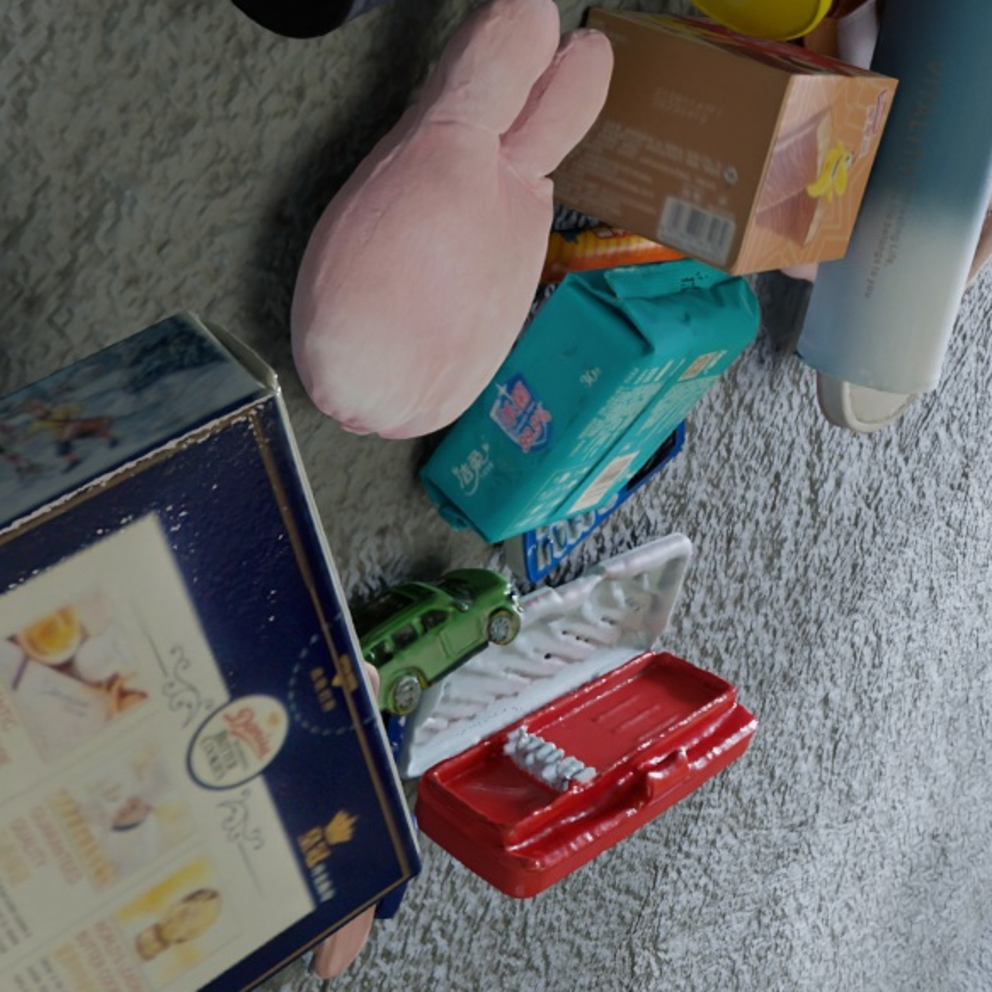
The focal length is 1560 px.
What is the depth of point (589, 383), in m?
0.588
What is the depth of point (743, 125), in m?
0.575
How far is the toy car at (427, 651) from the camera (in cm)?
62.4
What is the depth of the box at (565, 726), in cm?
73.6
